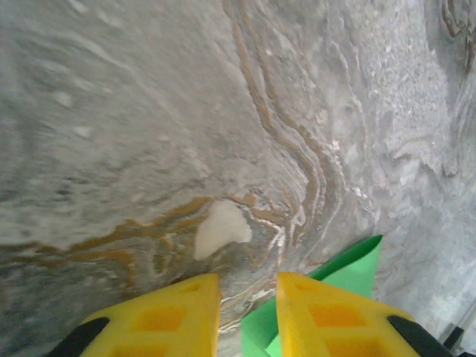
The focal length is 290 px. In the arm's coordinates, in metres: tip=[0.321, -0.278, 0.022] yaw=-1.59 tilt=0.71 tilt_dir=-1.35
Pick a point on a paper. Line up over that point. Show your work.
Paper: pixel (349, 271)
Spot straight below the gripper: (232, 278)
Offset right in the image ≈ 0.070 m
Offset up in the image ≈ -0.026 m, ignoring height (the point only appears above the landing spot because of the viewpoint)
Image right, in the arm's axes = (cos(yaw), sin(yaw)) = (cos(-1.59), sin(-1.59)) = (-0.019, -1.000)
Image up, in the arm's axes = (-sin(yaw), cos(yaw)) = (1.000, -0.019)
Move = offset right × image right + offset up × image up = 0.070 × (-0.019, -1.000) + (-0.026) × (1.000, -0.019) = (-0.027, -0.070) m
New position = tip + move = (0.321, -0.278) + (-0.027, -0.070) = (0.294, -0.348) m
Distance to move = √((-0.027)² + (-0.070)²) = 0.075 m
Already lined up (within 0.02 m)? 0.075 ≥ 0.02, so no
